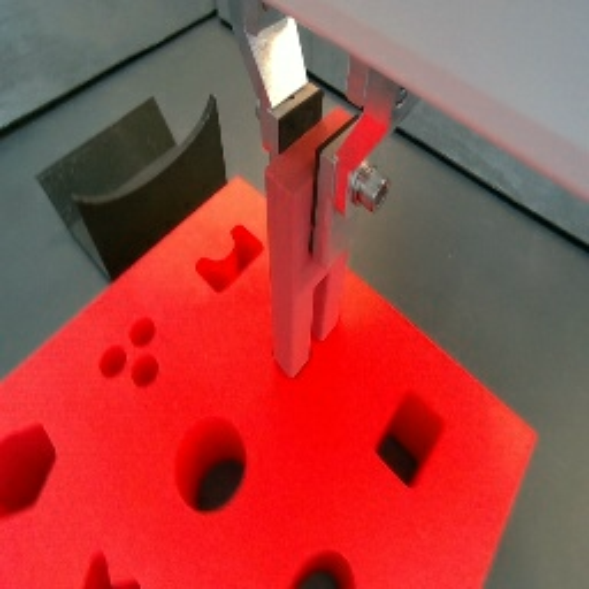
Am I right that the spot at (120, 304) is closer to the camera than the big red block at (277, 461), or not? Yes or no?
no
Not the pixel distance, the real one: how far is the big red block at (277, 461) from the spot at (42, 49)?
42.0 cm
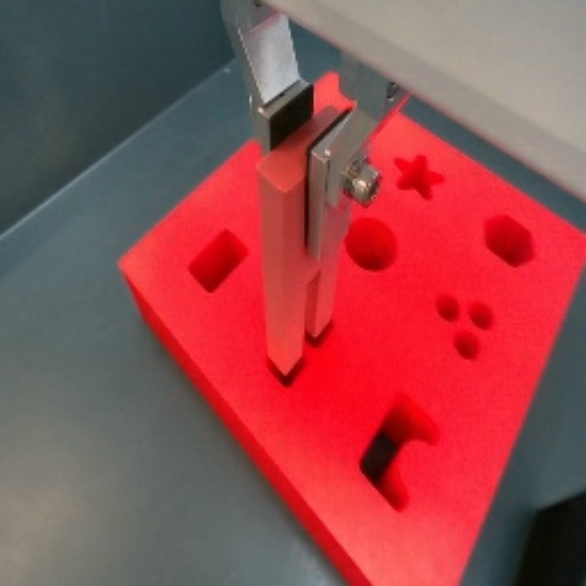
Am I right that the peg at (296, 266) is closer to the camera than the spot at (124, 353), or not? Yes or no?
yes
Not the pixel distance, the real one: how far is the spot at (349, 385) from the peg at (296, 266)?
7.3 cm
